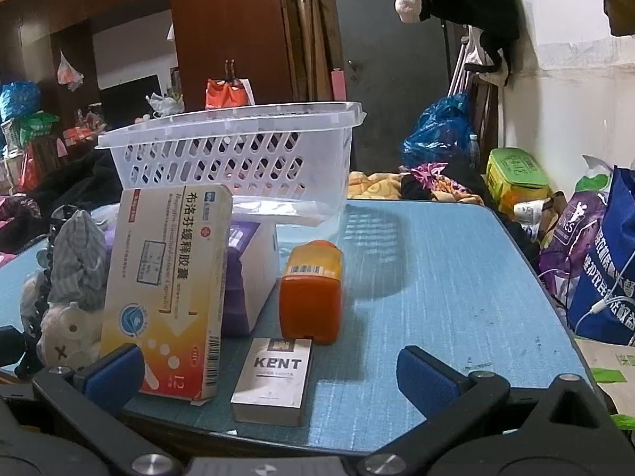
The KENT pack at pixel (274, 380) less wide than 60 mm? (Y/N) Y.
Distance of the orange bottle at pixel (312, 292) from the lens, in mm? 228 mm.
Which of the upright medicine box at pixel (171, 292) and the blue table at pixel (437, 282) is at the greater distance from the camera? The blue table.
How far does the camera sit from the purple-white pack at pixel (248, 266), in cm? 24.5 cm.
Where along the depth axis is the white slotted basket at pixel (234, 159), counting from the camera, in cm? 36.3 cm.
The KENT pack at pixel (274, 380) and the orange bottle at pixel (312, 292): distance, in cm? 5.7 cm.
